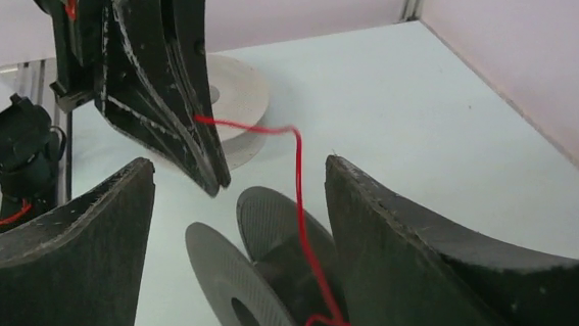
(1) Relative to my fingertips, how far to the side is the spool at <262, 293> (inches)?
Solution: Maybe 0.6 inches right.
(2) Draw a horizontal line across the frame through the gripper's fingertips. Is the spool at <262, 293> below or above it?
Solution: The spool at <262, 293> appears below the gripper's fingertips in the frame.
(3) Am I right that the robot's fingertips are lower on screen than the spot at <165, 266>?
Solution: No.
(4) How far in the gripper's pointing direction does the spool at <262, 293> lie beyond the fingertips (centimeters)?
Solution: Roughly 1.5 centimeters ahead of the tips.
